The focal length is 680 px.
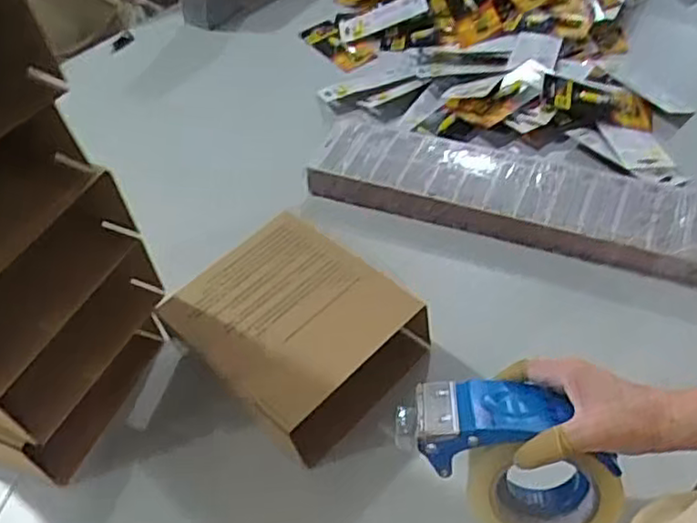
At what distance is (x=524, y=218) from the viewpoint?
799mm

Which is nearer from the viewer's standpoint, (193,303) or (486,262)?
(193,303)

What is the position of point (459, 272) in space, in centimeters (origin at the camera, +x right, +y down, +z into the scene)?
(13.7, 1.4, 83.2)

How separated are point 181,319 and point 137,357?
142mm

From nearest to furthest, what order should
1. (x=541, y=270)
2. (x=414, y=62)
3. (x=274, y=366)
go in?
(x=274, y=366)
(x=541, y=270)
(x=414, y=62)

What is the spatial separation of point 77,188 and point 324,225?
14.01 inches

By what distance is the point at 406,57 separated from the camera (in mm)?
1096

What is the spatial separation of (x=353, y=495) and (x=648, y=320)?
0.383 meters

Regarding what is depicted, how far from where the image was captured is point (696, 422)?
0.479 meters

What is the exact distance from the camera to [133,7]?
153.0cm

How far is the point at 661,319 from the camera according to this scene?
755 mm

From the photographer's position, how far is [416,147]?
88.3cm

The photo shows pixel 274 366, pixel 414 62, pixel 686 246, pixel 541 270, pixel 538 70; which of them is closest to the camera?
pixel 274 366

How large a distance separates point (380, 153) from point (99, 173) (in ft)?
1.331

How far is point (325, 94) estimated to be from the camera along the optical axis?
3.512 ft

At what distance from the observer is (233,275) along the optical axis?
0.709 meters

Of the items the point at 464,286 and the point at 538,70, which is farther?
the point at 538,70

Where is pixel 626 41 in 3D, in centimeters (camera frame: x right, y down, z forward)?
(41.6, -33.0, 101.3)

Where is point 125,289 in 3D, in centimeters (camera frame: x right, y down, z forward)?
(-23.7, 3.0, 71.7)

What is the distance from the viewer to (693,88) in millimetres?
1076

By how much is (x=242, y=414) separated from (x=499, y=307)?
1.045ft

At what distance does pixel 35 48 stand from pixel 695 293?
69.2 centimetres

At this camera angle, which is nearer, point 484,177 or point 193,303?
point 193,303
